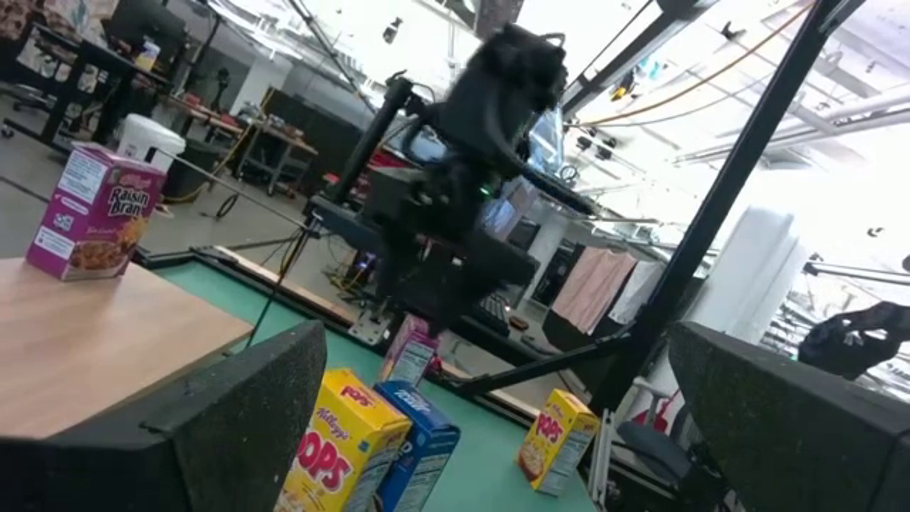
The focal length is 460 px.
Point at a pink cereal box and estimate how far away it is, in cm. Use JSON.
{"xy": [413, 350], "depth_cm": 56.4}
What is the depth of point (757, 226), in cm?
325.3
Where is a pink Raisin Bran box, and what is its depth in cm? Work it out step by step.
Location: (108, 187)
Endpoints: (69, 279), (122, 157)
Apparent size = √((122 − 69)² + (279 − 157)²) = 133 px
Real size ≈ 12.7 cm
Distance from the camera = focal length × real size ÷ apparent size = 460 × 12.7 ÷ 133 = 43.9 cm
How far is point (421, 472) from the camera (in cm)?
35.2
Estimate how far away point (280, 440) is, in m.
0.085
